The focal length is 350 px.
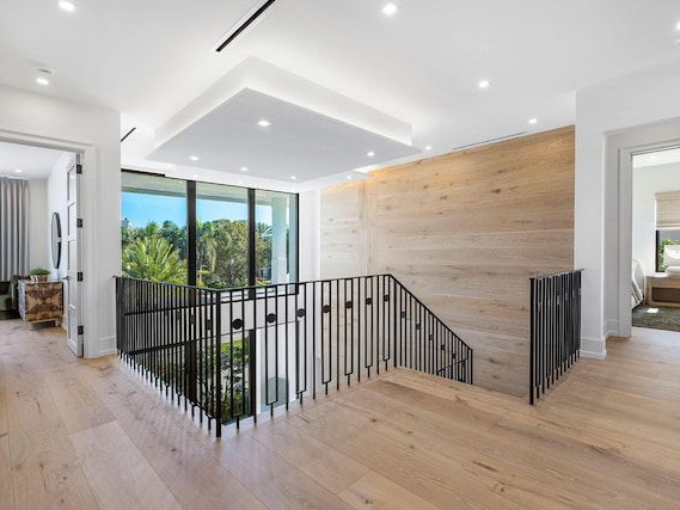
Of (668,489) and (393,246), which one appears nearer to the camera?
(668,489)

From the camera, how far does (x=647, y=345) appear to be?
14.3 feet

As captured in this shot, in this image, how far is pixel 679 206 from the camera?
692 cm

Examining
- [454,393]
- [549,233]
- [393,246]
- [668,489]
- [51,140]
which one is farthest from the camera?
[393,246]

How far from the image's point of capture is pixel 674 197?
274 inches

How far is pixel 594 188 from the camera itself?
12.3ft

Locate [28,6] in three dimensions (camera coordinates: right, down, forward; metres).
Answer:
(-2.14, -1.70, 2.33)

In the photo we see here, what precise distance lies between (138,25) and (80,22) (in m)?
0.40

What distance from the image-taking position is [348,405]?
2748 millimetres

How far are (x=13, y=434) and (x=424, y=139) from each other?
5336 millimetres

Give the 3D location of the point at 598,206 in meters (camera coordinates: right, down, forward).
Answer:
(2.65, -0.51, 3.73)

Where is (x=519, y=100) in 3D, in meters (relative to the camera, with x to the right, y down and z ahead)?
(1.99, -1.71, 3.99)

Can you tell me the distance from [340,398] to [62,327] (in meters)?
5.14

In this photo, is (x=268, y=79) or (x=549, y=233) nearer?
(x=268, y=79)

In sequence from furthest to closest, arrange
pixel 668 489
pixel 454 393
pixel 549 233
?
pixel 549 233
pixel 454 393
pixel 668 489

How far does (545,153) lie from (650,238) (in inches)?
168

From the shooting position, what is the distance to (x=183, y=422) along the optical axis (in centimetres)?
247

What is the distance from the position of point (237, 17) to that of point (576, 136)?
3.60m

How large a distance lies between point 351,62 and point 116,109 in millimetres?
2846

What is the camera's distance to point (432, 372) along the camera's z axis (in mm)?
6201

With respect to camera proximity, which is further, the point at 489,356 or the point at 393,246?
the point at 393,246

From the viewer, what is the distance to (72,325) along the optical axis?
4212mm

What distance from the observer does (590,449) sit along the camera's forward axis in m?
2.16
